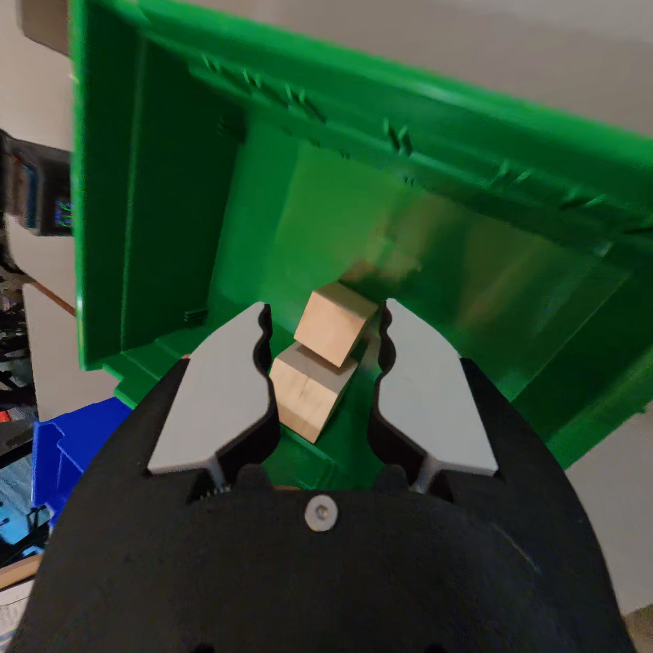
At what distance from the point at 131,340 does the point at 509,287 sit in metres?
0.275

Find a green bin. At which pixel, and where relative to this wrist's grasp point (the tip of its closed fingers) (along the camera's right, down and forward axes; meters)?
(459,169), offset (0.059, -0.058, -0.025)

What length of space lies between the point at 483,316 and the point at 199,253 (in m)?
0.223

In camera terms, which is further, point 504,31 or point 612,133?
point 504,31

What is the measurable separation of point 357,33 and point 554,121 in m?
0.161

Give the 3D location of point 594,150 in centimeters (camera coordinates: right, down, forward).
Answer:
(7.0, -4.6, 7.1)

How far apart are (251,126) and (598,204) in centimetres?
21.1

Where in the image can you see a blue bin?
[67,455]

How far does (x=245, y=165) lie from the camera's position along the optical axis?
0.212m

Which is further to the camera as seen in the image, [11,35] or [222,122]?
[11,35]

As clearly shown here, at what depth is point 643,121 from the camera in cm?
13.2

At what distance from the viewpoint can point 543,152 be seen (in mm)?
81

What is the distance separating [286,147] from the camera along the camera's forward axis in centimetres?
19.6

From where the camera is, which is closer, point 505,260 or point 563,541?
point 563,541

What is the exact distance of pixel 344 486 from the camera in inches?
7.48

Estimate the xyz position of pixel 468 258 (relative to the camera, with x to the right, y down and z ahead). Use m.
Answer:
(0.090, -0.043, 0.174)

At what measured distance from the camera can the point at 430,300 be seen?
7.45 inches

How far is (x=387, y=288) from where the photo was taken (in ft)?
0.649

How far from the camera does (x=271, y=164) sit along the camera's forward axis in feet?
0.670
